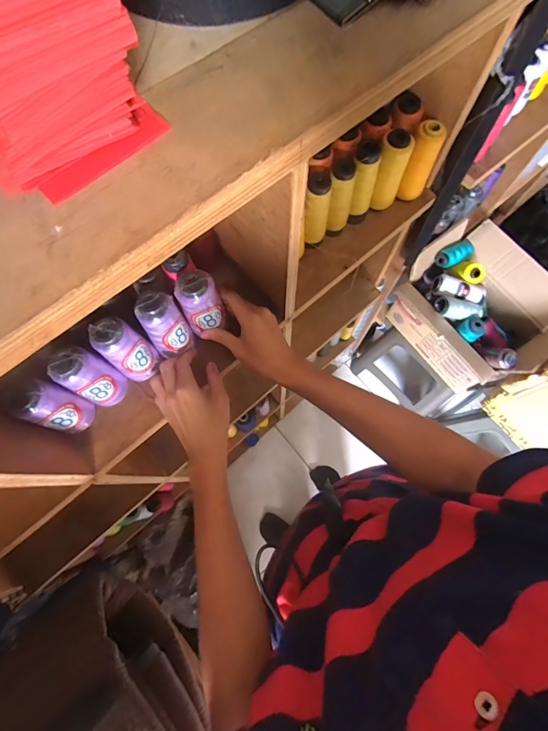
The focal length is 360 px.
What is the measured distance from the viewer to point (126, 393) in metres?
0.473

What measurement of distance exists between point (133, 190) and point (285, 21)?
0.610ft

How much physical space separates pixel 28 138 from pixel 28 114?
0.011m

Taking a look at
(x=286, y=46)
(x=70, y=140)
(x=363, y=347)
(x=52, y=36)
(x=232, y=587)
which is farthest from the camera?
(x=363, y=347)

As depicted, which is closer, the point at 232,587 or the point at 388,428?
the point at 232,587

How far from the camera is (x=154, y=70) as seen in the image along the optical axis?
26.0cm

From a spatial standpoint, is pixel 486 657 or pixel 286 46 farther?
pixel 286 46

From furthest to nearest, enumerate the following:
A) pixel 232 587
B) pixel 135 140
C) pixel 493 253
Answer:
pixel 493 253
pixel 232 587
pixel 135 140

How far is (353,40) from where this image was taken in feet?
0.866

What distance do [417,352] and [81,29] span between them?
100.2cm

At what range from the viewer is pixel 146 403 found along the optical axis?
0.478 meters

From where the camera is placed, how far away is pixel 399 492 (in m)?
0.473

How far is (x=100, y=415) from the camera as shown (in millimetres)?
469

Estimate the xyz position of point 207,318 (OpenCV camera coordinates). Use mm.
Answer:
(-82, -57, 435)

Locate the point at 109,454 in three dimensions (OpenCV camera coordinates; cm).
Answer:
(-21.3, 11.4, 45.9)

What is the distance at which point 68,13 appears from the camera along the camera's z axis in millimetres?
174

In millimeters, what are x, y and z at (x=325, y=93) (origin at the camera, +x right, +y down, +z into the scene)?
(37, -193, 252)

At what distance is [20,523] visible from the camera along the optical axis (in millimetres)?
433

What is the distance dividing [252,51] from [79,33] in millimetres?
133

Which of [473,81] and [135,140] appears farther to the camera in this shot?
[473,81]

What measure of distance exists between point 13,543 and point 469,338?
0.913 meters

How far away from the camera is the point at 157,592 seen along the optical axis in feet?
3.668

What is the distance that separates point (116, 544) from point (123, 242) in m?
1.085
